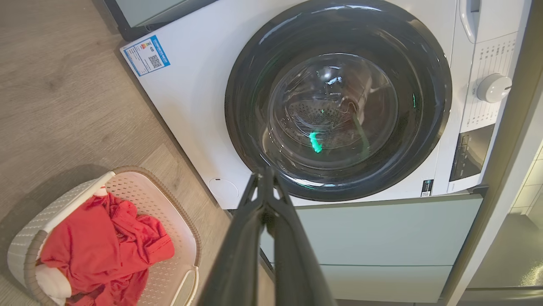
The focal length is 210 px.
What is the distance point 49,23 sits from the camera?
15.50 inches

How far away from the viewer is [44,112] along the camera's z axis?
37.1 cm

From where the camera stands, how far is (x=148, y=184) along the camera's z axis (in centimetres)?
41.1

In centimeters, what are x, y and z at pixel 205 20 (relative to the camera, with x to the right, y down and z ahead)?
(-13.3, -25.9, 41.9)

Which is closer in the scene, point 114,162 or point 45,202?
point 45,202

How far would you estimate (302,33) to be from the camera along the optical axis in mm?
380

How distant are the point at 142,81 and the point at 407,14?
60.2 cm

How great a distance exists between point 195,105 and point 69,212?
357 mm

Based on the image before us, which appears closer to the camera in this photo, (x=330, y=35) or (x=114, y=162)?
(x=330, y=35)

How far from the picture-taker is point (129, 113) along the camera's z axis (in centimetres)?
53.5

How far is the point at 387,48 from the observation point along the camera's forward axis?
1.216ft

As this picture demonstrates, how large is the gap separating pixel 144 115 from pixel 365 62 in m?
0.571

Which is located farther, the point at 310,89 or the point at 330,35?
the point at 310,89

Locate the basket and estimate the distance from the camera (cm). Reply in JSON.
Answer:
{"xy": [186, 238], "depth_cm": 47.4}

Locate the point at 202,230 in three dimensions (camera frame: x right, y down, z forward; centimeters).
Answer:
(-24.1, 29.4, 73.3)

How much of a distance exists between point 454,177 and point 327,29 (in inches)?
20.09

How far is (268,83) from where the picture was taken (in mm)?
466

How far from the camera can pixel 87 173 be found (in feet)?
1.386
